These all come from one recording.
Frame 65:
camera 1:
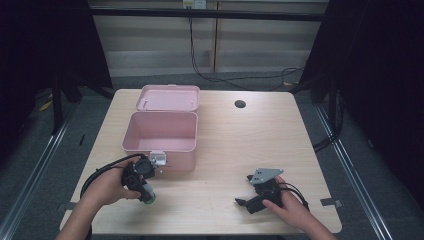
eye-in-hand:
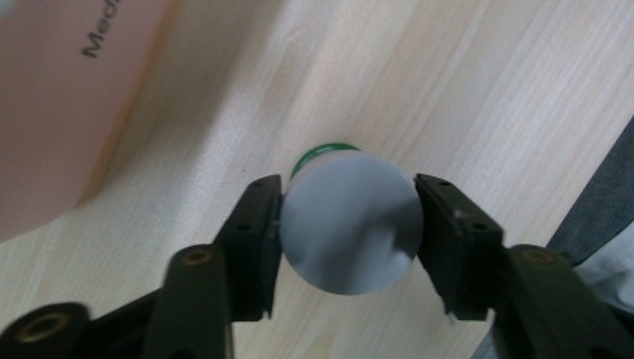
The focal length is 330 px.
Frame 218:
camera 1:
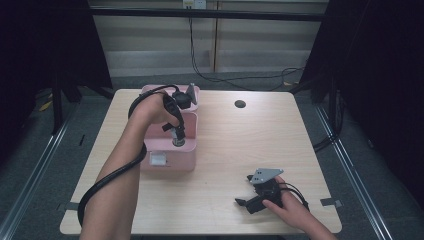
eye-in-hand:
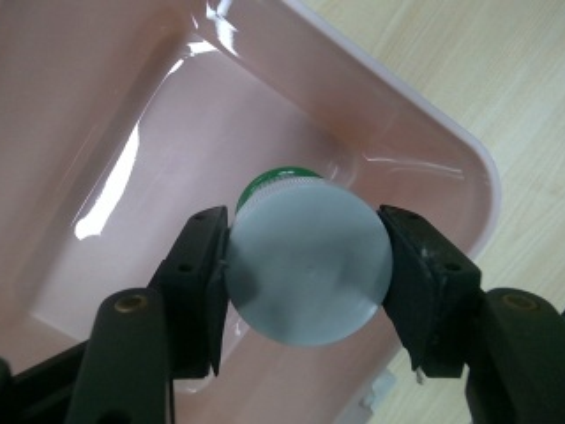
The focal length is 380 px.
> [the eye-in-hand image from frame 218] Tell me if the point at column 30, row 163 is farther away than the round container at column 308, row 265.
Yes
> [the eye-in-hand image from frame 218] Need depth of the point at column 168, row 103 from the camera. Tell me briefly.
Its depth is about 8.7 inches.
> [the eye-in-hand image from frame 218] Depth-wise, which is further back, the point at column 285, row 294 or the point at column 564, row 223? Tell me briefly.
I think the point at column 564, row 223.
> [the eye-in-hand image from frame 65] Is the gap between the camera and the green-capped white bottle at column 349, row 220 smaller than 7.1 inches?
Yes
